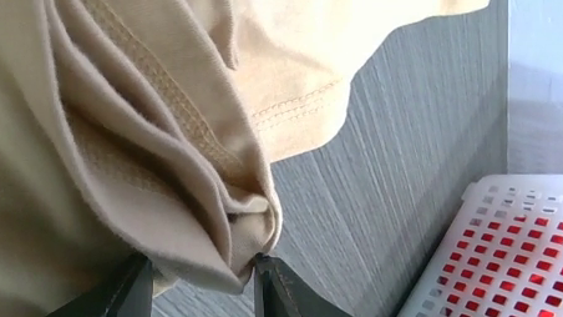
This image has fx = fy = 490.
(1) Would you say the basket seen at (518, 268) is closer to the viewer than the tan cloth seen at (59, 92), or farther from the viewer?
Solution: farther
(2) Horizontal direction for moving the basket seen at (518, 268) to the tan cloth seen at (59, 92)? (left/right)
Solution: left
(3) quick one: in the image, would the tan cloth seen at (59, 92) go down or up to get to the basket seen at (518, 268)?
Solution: down
